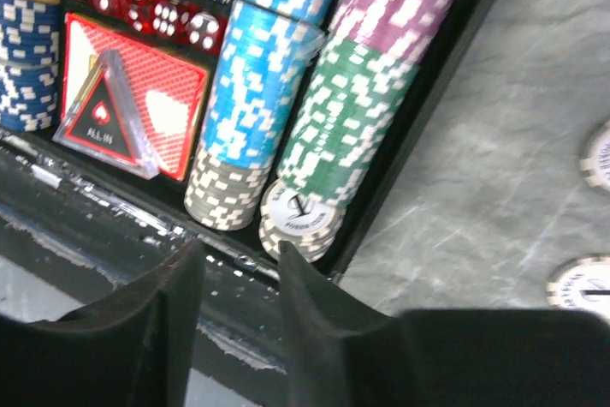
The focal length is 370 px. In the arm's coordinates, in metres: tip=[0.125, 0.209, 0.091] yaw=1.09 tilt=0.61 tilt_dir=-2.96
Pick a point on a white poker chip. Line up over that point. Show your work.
White poker chip: at (578, 283)
Spot straight below the gripper: (275, 207)
Gap right in the picture ~ 0.145 m
Gap up in the picture ~ -0.035 m
Picture right, in the arm's axes = (cos(yaw), sin(yaw)) = (cos(1.09), sin(1.09)) = (0.462, 0.887)
Picture up, in the arm's axes = (-sin(yaw), cos(yaw)) = (-0.887, 0.462)
Move = gap right * picture right + gap up * picture up = 0.145 * (0.462, 0.887) + (-0.035) * (-0.887, 0.462) = (0.098, 0.112) m
Goal = tip + move = (0.125, 0.209) + (0.098, 0.112) = (0.223, 0.321) m
Length of the move = sqrt(0.098**2 + 0.112**2) = 0.149 m
Lined up already (within 0.02 m)? 0.149 >= 0.02, so no
